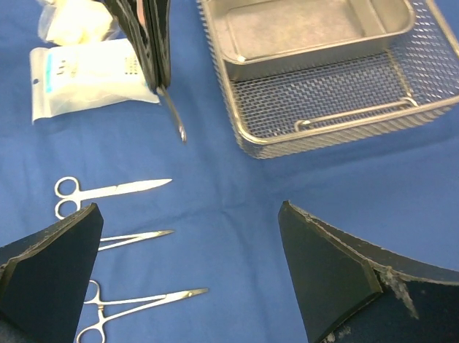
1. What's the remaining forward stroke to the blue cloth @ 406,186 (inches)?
5.2 inches
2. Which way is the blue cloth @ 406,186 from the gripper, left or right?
right
